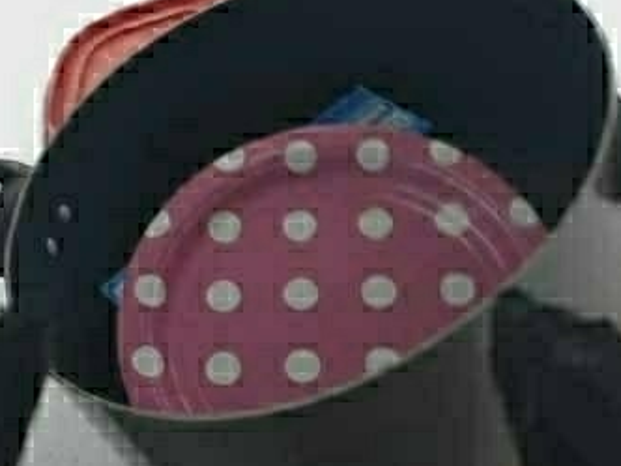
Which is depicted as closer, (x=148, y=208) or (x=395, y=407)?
(x=395, y=407)

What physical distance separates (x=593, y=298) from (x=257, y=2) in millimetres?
243

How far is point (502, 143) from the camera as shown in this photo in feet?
1.992

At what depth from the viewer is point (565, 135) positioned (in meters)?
0.565

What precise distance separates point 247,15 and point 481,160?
14.1 centimetres

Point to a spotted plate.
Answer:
[315,270]

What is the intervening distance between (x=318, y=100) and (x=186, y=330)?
0.495 feet

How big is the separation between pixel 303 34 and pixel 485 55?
9.8cm

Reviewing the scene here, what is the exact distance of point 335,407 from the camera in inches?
16.78

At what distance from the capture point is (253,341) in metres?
0.573

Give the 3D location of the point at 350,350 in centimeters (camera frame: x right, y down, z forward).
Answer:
(1.9, 5.5, 55.7)

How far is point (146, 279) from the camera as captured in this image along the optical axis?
58.4cm

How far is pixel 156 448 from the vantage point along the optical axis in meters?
0.468

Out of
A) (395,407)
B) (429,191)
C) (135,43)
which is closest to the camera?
(395,407)

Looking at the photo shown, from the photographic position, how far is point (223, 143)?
0.643m

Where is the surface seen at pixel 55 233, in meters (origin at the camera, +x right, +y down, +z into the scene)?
(-0.123, 0.000, 0.579)

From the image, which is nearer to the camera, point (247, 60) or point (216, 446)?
point (216, 446)

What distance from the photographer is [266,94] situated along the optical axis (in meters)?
0.642
